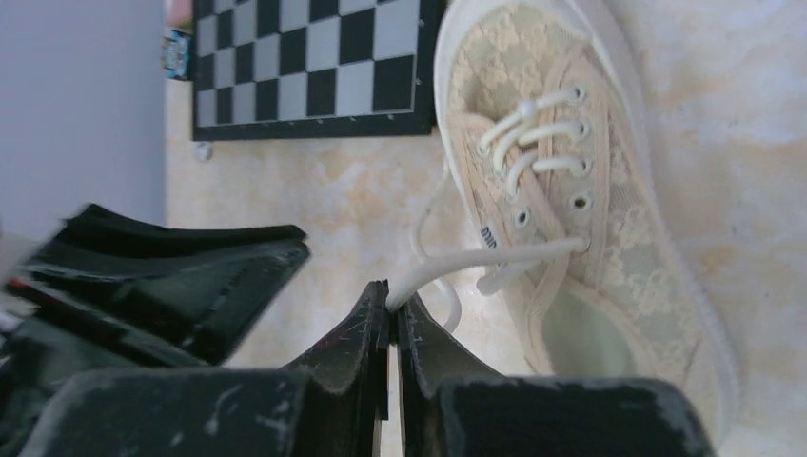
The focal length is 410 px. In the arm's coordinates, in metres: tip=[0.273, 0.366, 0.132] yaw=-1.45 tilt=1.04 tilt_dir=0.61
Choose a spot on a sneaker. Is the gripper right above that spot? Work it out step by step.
Sneaker: at (619, 190)
Going straight down, the gripper lands at: (523, 265)
Error right in the picture: about 0.062 m
Error up in the picture: about 0.037 m
Picture right, in the arm's axes = (cos(yaw), sin(yaw)) = (cos(-1.45), sin(-1.45)) = (0.121, -0.993)
Picture up, in the arm's axes = (-sin(yaw), cos(yaw)) = (0.993, 0.121)
Move = error right * picture right + error up * picture up = 0.062 * (0.121, -0.993) + 0.037 * (0.993, 0.121) = (0.044, -0.057) m
Goal = tip + move = (0.273, 0.366) + (0.044, -0.057) = (0.317, 0.309) m
Distance to move = sqrt(0.044^2 + (-0.057)^2) = 0.072 m
Lined up (within 0.02 m)? 0.072 >= 0.02, so no
